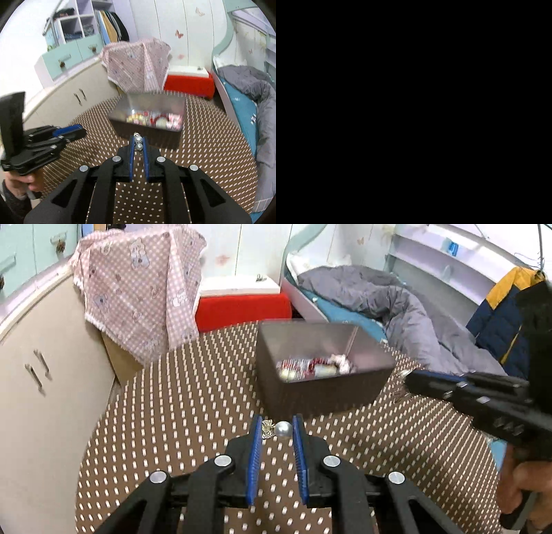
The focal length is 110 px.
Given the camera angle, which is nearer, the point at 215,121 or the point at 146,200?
the point at 146,200

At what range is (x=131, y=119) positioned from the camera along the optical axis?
0.275 m

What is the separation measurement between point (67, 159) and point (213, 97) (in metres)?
1.735

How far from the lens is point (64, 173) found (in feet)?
0.600

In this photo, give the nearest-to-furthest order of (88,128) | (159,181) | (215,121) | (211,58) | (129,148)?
(159,181) < (129,148) < (215,121) < (88,128) < (211,58)

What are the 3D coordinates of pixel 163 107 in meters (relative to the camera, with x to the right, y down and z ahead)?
(0.058, -0.013, 0.242)

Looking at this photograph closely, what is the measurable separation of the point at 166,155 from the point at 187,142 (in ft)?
0.172

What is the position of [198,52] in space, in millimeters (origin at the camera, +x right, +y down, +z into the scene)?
(877, -859, 1171)

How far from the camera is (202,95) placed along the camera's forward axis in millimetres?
1247

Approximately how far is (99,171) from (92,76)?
3.260 ft

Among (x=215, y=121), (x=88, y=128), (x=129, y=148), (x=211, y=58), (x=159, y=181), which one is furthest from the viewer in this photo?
(x=211, y=58)

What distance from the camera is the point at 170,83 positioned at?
4.356 ft

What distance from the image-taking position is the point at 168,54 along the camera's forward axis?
1.223 metres

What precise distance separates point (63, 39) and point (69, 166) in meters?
0.982

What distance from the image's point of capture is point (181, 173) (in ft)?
0.212

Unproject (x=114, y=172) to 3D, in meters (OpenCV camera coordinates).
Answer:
(-0.016, 0.042, 0.066)

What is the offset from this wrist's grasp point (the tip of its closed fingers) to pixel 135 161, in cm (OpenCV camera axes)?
(-0.5, 6.0, 6.6)

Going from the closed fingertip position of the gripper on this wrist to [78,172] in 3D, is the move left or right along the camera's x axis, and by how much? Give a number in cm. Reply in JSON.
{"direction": "left", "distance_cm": 4.3}

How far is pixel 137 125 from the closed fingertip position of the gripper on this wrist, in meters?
0.046

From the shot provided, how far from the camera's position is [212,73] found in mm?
1215

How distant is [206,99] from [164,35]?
1.083m

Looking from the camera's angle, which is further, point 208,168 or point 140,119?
point 140,119

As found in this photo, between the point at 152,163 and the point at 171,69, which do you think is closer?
the point at 152,163

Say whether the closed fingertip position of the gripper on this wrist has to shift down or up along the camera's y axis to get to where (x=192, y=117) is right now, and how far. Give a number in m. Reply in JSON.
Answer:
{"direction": "up", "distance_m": 0.024}

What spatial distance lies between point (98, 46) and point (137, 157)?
3.952 feet

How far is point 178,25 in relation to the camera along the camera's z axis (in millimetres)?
1008

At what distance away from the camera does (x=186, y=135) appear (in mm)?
213
